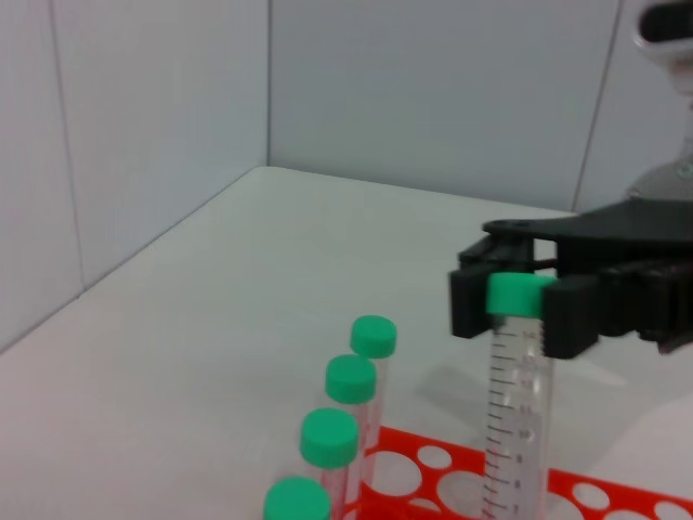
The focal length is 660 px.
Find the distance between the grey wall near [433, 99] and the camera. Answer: The depth is 0.759 m.
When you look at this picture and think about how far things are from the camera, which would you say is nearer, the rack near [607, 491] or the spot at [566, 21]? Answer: The closer one is the rack near [607, 491].
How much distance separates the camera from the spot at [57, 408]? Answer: Somewhere near 0.398 m.
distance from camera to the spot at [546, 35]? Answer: Its depth is about 0.704 m.
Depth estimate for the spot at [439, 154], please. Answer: The spot at [439, 154] sits about 0.785 m away.
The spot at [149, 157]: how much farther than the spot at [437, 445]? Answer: Around 0.245 m deeper.
